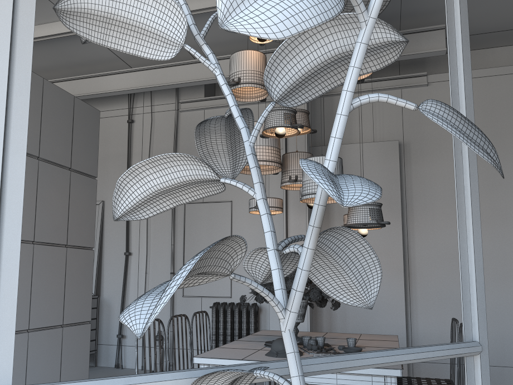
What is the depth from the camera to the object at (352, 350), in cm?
333.4
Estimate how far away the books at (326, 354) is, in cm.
308.2
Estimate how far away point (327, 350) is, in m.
3.41
